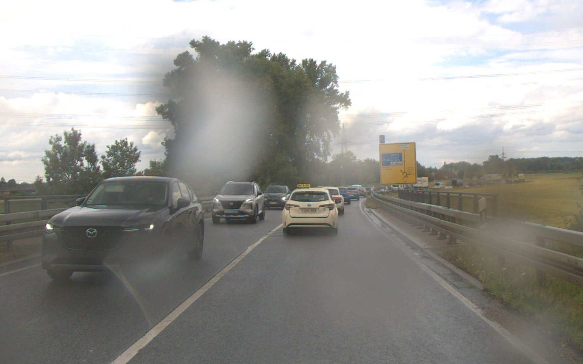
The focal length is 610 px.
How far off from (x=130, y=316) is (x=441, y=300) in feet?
13.4

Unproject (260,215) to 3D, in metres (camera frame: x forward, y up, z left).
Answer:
(26.62, -1.37, 1.35)

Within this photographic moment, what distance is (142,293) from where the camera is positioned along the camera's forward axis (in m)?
8.88

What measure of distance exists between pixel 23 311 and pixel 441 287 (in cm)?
583

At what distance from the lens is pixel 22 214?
14138 millimetres

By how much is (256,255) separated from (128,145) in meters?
64.8

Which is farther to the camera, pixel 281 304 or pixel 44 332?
pixel 281 304

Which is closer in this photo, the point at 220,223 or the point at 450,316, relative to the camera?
the point at 450,316

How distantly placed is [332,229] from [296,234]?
1.18 metres

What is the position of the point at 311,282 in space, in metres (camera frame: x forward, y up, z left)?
(9.91, -1.57, -0.33)

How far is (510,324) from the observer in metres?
6.86

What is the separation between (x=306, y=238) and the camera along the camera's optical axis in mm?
18157

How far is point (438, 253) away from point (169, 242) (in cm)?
620

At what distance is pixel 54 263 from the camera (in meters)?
12.4

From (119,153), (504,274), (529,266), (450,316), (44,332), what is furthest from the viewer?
(119,153)

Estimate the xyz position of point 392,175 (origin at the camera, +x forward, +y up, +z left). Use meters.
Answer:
(68.63, 0.68, -11.41)

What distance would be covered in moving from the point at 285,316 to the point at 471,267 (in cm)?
510

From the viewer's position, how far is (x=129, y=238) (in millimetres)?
10318

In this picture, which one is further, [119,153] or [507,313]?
[119,153]

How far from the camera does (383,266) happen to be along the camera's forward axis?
1157 centimetres

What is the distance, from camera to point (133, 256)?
1030 cm

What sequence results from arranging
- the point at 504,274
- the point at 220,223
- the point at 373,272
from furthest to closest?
the point at 220,223 > the point at 373,272 > the point at 504,274

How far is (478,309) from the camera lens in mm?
7507
